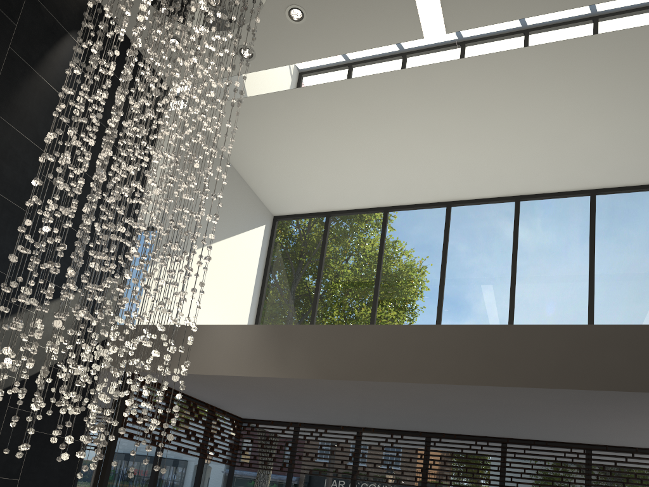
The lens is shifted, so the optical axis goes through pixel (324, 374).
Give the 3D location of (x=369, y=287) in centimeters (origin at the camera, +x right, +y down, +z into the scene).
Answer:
(61, -118, 740)

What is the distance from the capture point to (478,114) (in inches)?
226

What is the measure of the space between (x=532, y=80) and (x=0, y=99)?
15.2 ft

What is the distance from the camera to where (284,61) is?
540 centimetres

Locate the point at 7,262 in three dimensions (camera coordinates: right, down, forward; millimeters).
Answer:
(-2470, -873, 4263)

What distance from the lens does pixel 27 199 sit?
14.4ft

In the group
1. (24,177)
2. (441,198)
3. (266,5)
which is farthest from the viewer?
(441,198)

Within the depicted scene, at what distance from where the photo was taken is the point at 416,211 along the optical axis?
294 inches

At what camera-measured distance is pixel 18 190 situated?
14.2 ft

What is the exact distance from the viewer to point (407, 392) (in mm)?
4702

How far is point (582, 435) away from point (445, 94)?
3698mm

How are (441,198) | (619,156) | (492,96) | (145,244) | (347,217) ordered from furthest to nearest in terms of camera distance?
(347,217) → (441,198) → (619,156) → (492,96) → (145,244)

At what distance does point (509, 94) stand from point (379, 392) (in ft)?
10.7

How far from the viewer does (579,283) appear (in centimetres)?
643

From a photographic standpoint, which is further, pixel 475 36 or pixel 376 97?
pixel 376 97

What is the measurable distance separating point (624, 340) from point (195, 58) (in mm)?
4090

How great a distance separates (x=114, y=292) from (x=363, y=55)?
335 cm

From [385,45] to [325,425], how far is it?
420cm

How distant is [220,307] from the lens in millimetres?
7036

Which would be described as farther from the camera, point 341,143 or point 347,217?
point 347,217

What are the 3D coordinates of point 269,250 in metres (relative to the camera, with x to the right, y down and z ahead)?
(-0.83, -1.86, 8.16)

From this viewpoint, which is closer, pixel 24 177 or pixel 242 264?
pixel 24 177

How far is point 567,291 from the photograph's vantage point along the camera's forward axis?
21.2 feet
